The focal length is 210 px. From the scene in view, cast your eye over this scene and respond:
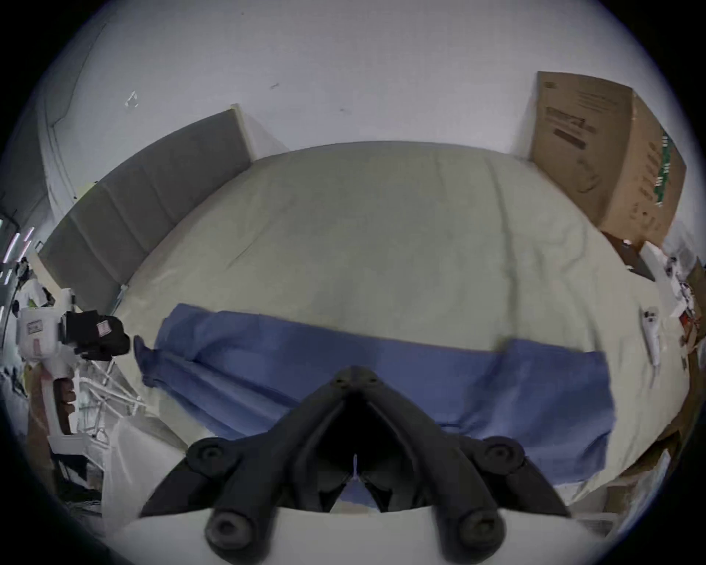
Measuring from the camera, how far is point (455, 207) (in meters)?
0.385

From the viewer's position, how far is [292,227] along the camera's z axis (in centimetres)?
40.4

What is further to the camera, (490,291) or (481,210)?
(481,210)

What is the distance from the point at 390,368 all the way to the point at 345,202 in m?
0.362

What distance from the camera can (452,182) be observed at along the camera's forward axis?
0.468m

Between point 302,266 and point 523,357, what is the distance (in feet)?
1.082

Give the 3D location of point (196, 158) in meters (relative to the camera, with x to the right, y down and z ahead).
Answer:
(-0.682, -0.543, 0.634)

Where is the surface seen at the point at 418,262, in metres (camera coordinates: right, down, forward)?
(0.097, -0.031, 0.299)

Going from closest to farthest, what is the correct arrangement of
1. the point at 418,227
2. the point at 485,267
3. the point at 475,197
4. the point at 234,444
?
the point at 234,444
the point at 485,267
the point at 418,227
the point at 475,197

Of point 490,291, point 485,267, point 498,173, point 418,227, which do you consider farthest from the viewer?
point 498,173

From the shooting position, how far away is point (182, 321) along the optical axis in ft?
0.910

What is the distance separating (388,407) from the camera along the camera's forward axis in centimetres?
6.9

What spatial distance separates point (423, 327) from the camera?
0.231m

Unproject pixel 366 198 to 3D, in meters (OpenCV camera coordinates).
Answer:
(0.029, -0.188, 0.443)

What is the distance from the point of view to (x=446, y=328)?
8.86 inches

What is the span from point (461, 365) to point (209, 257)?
0.496 meters

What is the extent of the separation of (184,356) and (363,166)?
66.5cm

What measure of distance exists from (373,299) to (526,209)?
0.445 m

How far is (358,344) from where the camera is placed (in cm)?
22.5

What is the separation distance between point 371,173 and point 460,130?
0.613 meters

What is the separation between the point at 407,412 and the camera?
66mm

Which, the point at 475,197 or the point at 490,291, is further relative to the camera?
the point at 475,197

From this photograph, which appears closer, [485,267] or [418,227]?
[485,267]
